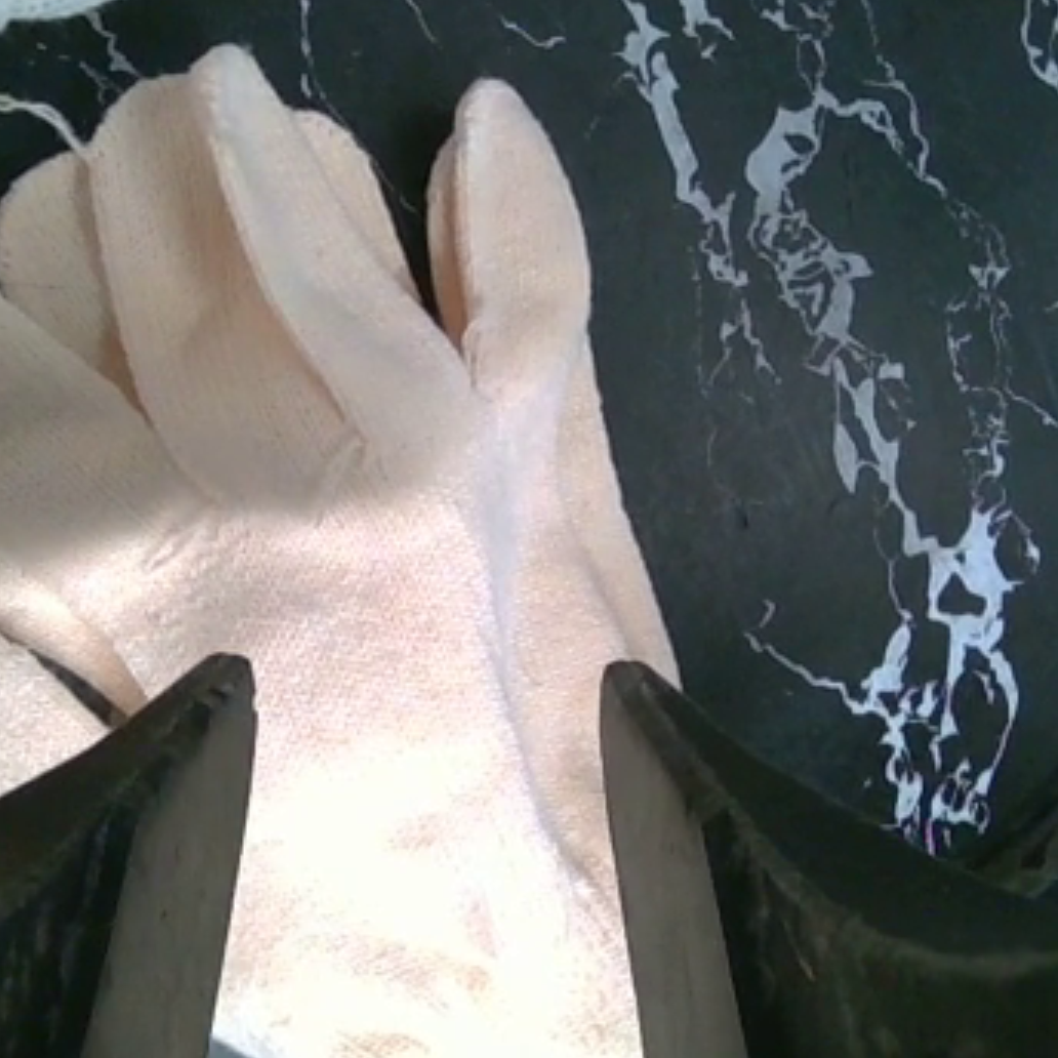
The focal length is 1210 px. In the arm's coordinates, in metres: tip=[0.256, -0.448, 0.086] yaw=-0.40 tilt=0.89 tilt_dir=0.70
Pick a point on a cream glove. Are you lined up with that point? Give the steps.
Cream glove: at (204, 438)
Spot straight below the gripper: (280, 622)
Gap right in the picture ~ -0.010 m
Gap up in the picture ~ 0.029 m
Picture right, in the arm's axes = (cos(yaw), sin(yaw)) = (cos(-0.40), sin(-0.40)) = (0.921, -0.389)
Picture up, in the arm's axes = (-sin(yaw), cos(yaw)) = (0.389, 0.921)
Move = gap right * picture right + gap up * picture up = -0.010 * (0.921, -0.389) + 0.029 * (0.389, 0.921) = (0.002, 0.031) m
Goal = tip + move = (0.256, -0.448) + (0.002, 0.031) = (0.258, -0.417) m
Distance to move = sqrt(0.002**2 + 0.031**2) = 0.031 m
Lined up (within 0.02 m)? 0.031 >= 0.02, so no
